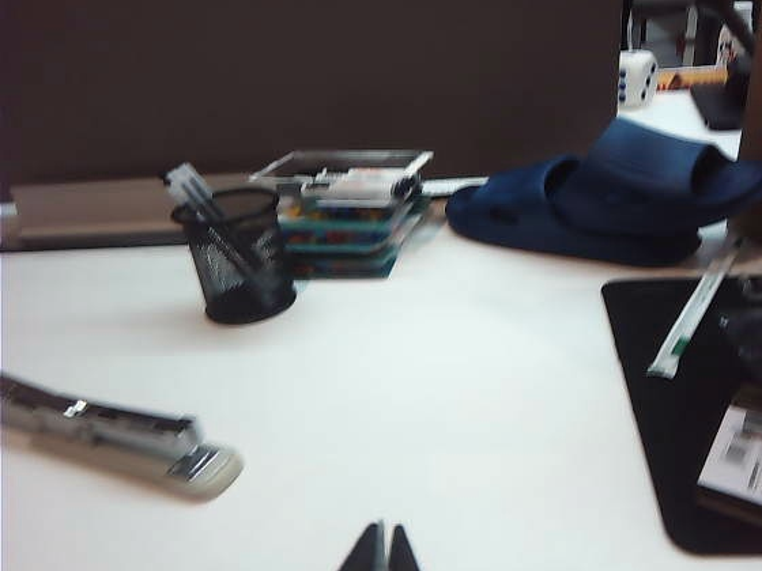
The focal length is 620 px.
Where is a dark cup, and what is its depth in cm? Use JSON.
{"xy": [237, 250], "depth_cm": 52.7}
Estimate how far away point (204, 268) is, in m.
0.539
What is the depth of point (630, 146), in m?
0.563
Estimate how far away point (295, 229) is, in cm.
63.3
